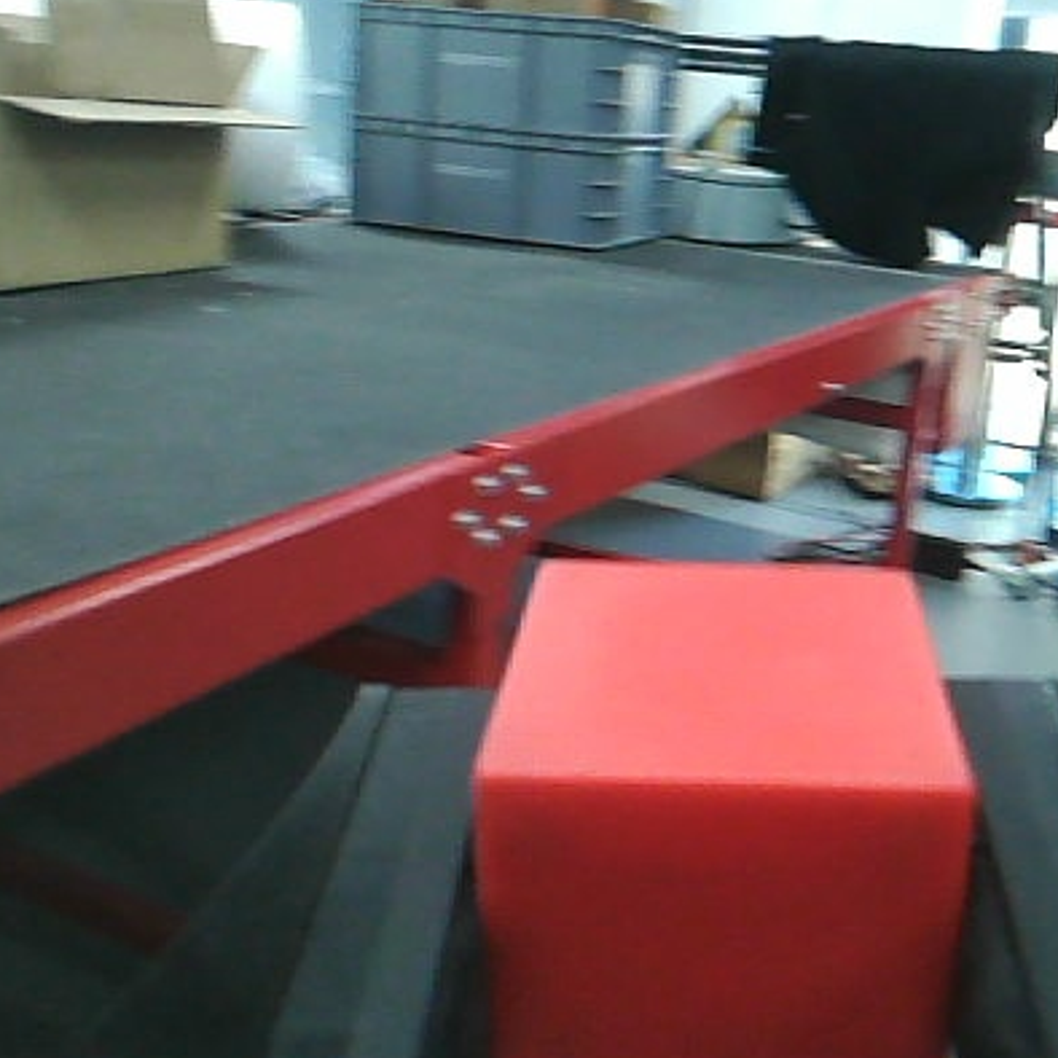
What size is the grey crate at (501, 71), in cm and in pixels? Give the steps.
Physical size ≈ 59.5 cm
Edge pixels: (358, 60), (671, 84)
Size in pixels = √((671 − 358)² + (84 − 60)²) = 314 px
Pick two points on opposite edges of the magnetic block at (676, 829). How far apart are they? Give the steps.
Physical size ≈ 3.3 cm
Edge pixels: (476, 829), (970, 829)
Size in pixels = 970 − 476 = 494 px
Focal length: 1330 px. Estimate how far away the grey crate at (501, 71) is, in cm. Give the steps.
Depth = focal length × physical size ÷ size in pixels = 1330 × 59.5 ÷ 314 = 252.0 cm
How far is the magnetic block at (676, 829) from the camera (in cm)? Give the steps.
Depth = focal length × physical size ÷ size in pixels = 1330 × 3.3 ÷ 494 = 8.9 cm
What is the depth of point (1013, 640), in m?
2.831
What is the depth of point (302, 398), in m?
1.320
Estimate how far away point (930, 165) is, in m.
2.480
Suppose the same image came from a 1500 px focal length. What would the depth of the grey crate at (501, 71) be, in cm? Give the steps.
Depth = focal length × physical size ÷ size in pixels = 1500 × 59.5 ÷ 314 = 284.2 cm
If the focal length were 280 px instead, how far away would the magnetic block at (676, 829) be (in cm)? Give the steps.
Depth = focal length × physical size ÷ size in pixels = 280 × 3.3 ÷ 494 = 1.9 cm
